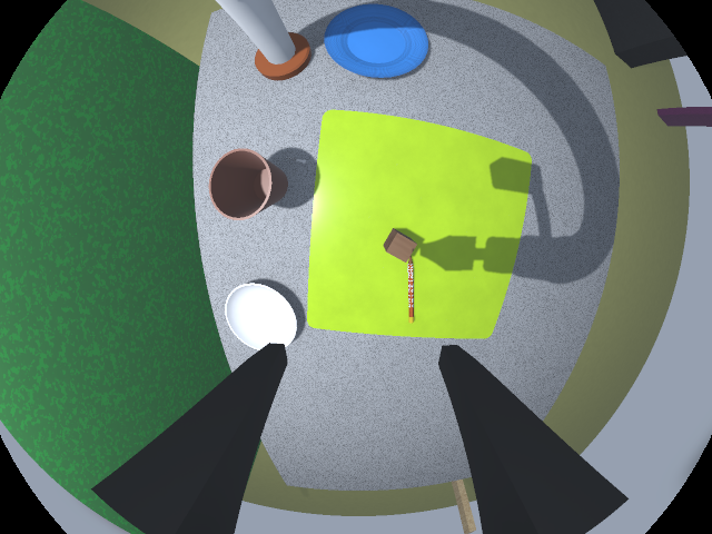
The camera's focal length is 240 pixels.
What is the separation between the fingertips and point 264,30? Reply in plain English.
Something like 34 cm.
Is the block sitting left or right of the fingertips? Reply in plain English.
Should be right.
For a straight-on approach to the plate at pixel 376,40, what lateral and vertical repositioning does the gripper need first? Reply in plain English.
That's 2 cm right and 34 cm up.
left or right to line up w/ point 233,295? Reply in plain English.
That's left.
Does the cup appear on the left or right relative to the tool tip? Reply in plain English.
Hmm, left.
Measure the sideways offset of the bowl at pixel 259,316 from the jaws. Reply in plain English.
19 cm left to line up with the bowl at pixel 259,316.
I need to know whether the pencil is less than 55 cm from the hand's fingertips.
Yes
